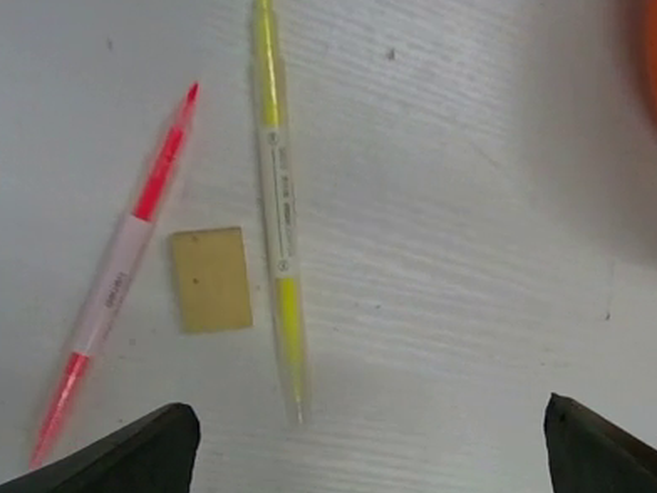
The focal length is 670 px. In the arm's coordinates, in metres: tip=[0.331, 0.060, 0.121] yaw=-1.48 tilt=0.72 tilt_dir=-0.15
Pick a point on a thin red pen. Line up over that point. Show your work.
Thin red pen: at (106, 299)
Where the gripper would land: (329, 341)
Error right in the image ≈ -0.073 m
Error up in the image ≈ 0.018 m
Image right, in the arm's axes = (cos(yaw), sin(yaw)) = (cos(-1.48), sin(-1.48)) = (0.091, -0.996)
Image up, in the arm's axes = (-sin(yaw), cos(yaw)) = (0.996, 0.091)
Move = error right · image right + error up · image up = -0.073 · (0.091, -0.996) + 0.018 · (0.996, 0.091) = (0.011, 0.074) m
Goal = tip + move = (0.331, 0.060) + (0.011, 0.074) = (0.342, 0.134) m
Length of the move = √(0.011² + 0.074²) = 0.075 m
Lined up to begin with (within 0.02 m)? 0.075 ≥ 0.02, so no
